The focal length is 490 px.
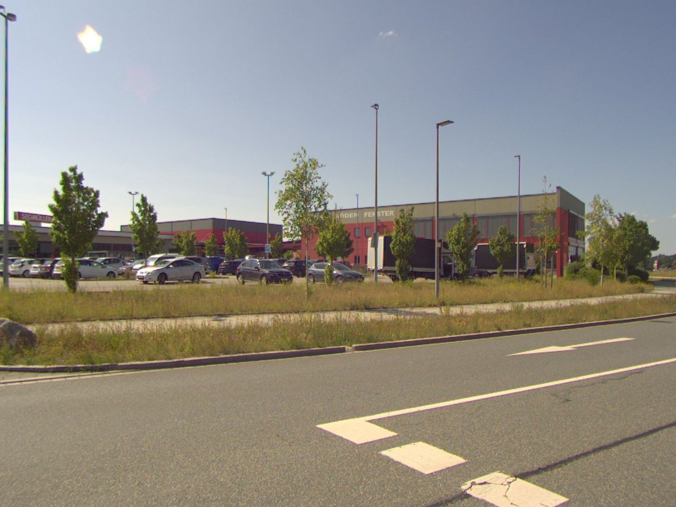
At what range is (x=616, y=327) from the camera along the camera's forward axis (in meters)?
13.9

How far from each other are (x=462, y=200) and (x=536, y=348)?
7401 cm

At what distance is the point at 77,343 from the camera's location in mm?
7879

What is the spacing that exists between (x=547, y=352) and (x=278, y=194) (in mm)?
12353

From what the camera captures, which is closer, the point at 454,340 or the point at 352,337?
the point at 352,337

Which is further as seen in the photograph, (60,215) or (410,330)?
(60,215)

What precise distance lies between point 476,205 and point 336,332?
241 feet

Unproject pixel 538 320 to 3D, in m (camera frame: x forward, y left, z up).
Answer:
(14.27, -5.44, -1.79)

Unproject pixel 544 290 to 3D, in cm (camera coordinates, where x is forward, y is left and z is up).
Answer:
(2774, -1090, -189)

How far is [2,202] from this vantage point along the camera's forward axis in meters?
17.5

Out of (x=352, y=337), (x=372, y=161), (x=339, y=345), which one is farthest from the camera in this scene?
(x=372, y=161)

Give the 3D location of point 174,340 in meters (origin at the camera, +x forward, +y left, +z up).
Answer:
(8.45, 2.89, -1.48)

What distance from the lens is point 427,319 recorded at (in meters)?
12.1

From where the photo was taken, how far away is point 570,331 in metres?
12.7

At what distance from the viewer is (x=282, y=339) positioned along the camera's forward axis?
923cm

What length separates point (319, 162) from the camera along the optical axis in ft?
60.3

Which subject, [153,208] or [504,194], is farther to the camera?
[504,194]

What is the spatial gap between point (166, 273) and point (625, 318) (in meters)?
23.2

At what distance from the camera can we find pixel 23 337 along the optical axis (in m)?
7.69

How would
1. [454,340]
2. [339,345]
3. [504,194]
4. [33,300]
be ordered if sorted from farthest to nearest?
[504,194] → [33,300] → [454,340] → [339,345]

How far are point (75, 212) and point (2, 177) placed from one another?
9.51 ft

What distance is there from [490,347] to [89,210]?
1578cm

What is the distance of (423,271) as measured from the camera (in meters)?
38.0
